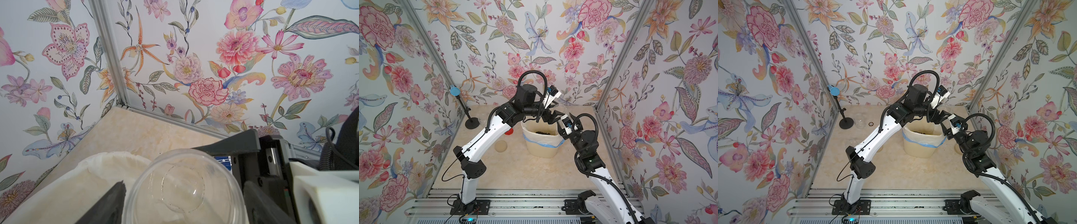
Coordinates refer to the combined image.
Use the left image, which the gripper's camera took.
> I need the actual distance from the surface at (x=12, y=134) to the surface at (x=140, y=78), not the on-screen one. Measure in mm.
416 millimetres
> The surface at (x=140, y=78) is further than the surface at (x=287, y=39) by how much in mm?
274 millimetres
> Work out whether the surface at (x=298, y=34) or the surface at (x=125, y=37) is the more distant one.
the surface at (x=125, y=37)
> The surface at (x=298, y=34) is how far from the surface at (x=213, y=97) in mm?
315 millimetres
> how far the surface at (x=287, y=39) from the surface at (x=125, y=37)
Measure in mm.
536 millimetres
